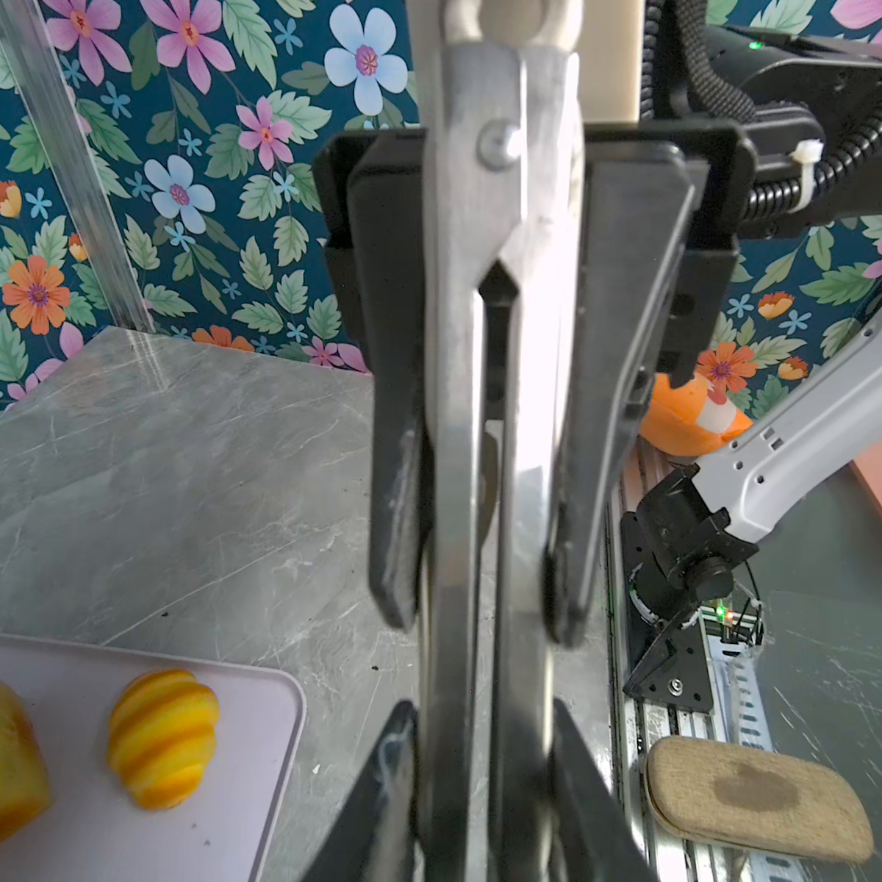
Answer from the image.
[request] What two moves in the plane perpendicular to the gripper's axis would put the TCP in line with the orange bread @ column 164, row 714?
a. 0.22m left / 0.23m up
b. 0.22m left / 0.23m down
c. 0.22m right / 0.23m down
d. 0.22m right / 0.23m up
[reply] b
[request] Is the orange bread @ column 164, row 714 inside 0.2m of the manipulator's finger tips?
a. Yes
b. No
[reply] b
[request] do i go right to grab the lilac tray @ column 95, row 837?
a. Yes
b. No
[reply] b
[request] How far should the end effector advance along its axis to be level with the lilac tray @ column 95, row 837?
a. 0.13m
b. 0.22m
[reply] a
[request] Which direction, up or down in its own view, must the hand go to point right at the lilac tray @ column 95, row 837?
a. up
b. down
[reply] b
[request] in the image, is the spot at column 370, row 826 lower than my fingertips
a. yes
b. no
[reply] a
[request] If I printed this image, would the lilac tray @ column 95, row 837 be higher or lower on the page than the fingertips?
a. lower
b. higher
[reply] a
